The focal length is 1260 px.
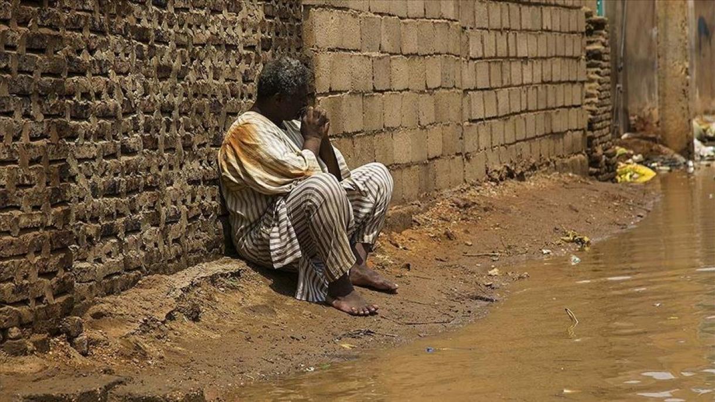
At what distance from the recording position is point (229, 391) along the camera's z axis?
5223 millimetres

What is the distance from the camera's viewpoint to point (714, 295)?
24.1ft

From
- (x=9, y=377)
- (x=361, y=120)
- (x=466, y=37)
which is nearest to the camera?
(x=9, y=377)

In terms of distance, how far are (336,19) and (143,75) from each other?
2.50 metres

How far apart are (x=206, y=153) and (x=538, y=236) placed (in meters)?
4.22

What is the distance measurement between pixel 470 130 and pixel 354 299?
4.56m

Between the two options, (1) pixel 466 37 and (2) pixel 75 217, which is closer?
(2) pixel 75 217

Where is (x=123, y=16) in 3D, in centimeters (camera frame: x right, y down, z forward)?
(-111, -87, 597)

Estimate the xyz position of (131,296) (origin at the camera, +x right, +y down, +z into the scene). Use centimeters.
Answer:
(-105, 44, 586)

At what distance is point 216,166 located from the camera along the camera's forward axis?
687 cm

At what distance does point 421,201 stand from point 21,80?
204 inches

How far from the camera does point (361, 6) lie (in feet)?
29.0

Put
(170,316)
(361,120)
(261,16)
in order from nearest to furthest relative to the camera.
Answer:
(170,316)
(261,16)
(361,120)

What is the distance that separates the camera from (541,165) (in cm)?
1313

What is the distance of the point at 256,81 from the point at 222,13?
0.55 meters

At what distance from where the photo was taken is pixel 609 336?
6.24 metres

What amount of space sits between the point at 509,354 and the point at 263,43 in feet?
8.44

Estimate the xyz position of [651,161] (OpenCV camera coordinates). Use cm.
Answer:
(416, -56, 1783)

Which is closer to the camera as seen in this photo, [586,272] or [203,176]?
[203,176]

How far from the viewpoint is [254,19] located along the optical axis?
7.31 m

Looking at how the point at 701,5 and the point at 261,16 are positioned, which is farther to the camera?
the point at 701,5

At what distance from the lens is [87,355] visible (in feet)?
17.3

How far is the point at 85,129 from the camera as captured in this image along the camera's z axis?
18.4 ft
